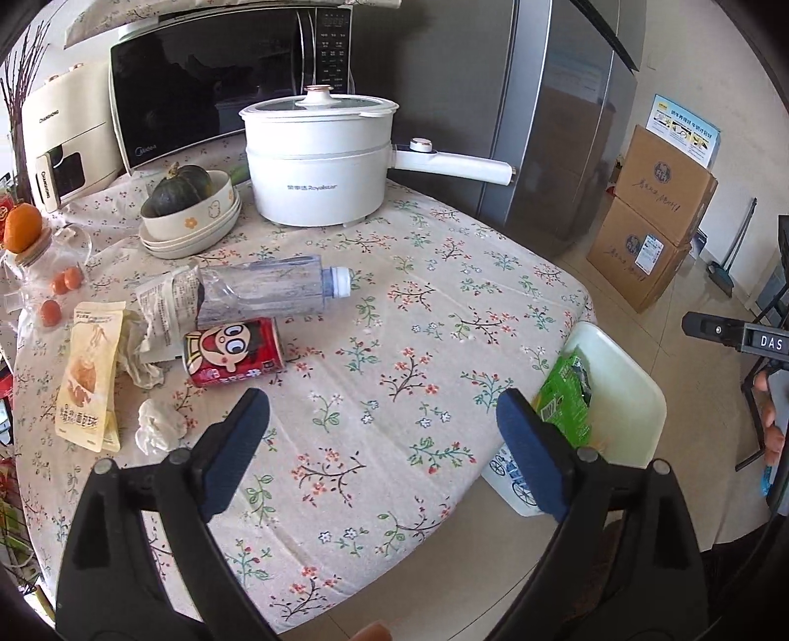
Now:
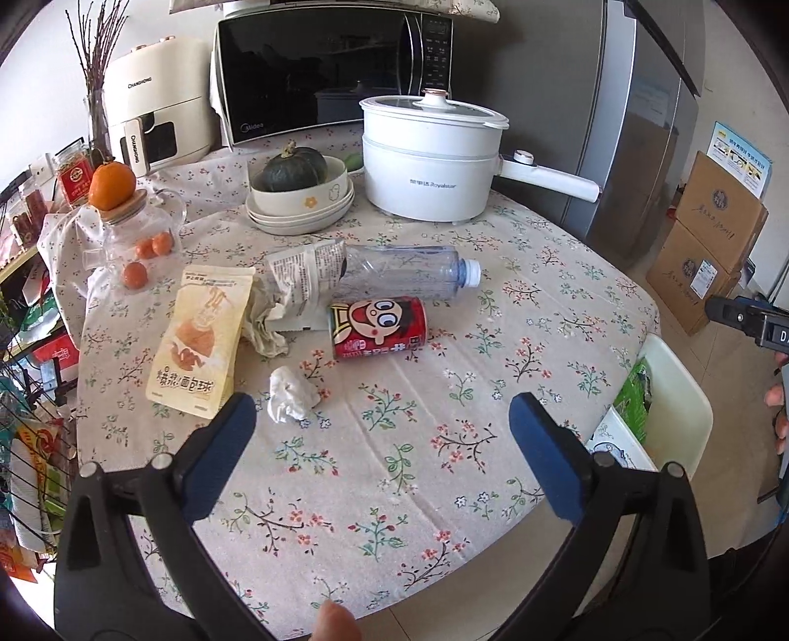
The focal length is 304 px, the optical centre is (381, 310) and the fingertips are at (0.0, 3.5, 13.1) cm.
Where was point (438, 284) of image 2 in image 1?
[301, 299]
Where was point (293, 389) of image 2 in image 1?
[156, 422]
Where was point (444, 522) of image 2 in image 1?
[308, 558]
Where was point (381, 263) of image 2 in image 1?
[245, 283]
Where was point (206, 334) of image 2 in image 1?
[90, 371]
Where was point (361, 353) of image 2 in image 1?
[218, 381]
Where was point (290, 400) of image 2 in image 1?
[152, 433]
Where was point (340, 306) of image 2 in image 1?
[193, 335]
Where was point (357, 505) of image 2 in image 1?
[224, 535]
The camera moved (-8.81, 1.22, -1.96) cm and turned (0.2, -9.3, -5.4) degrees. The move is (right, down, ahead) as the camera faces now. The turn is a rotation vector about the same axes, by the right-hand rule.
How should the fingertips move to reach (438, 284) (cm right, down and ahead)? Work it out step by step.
In image 1: (301, 299)
Lens distortion: small
Corrected for the turn = (301, 299) rotated by (-0.2, 9.3, 5.4) degrees = (353, 295)
Disparity in x = 353 - 438 = -85 px
Pixels from centre = 353 - 381 = -28 px
Depth = (focal length * move right - pixels from centre * move ahead) / disparity = (304 * (-8.81) - (-28) * (-1.96)) / (-85) = (-2678.24 - 54.88) / (-85) = -2733.12 / (-85) = 32.2 cm
Right of the camera = (x - centre x) * depth / focal length = (438 - 381) * 32.2 / 304 = 6.0 cm
Down from the camera = (y - centre y) * depth / focal length = (284 - 310) * 32.2 / 304 = -2.8 cm
From the fingertips = (right, down, depth) - fingertips = (6.0, -2.8, 32.2) - (0.0, 3.5, 13.1) = (6.0, -6.3, 19.1) cm
Between the fingers? no
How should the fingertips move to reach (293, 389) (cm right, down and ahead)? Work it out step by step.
In image 1: (156, 422)
Lens distortion: too large to triangulate
Depth by eye: about 22.7 cm
Right of the camera: about -7.0 cm
Down from the camera: about 6.2 cm
From the fingertips = (right, down, depth) - fingertips = (-7.0, 6.2, 22.7) - (0.0, 3.5, 13.1) = (-7.0, 2.7, 9.6) cm
Between the fingers? no
